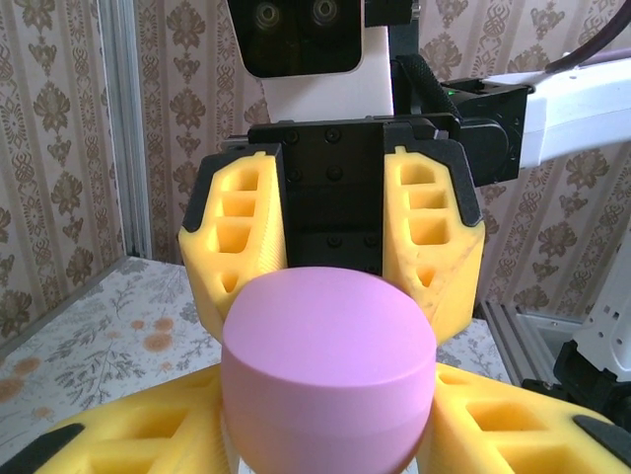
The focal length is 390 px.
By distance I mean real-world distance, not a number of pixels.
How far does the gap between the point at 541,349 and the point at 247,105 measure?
0.67 metres

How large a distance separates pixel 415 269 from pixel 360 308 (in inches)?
1.01

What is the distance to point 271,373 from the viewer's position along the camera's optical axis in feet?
0.20

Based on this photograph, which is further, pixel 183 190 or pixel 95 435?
pixel 183 190

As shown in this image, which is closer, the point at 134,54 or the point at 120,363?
the point at 120,363

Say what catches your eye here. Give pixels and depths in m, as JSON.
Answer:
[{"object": "pink case", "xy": [330, 356], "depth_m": 0.063}]

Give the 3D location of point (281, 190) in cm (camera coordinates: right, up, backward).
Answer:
(-1.4, 1.7, -14.0)

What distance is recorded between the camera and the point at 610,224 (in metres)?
0.67

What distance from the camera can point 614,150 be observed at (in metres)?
0.62

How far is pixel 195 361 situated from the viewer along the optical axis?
54.1 centimetres

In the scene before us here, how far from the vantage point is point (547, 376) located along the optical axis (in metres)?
0.60

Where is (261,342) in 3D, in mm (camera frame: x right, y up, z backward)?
(-10, -18, -66)

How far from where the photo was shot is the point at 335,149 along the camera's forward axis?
148 mm

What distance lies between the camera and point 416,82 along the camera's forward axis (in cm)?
21.0

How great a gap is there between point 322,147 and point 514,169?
0.503 feet

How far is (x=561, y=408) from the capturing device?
0.07m

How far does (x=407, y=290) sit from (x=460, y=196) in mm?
36

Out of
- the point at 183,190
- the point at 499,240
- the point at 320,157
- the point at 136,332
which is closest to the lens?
the point at 320,157
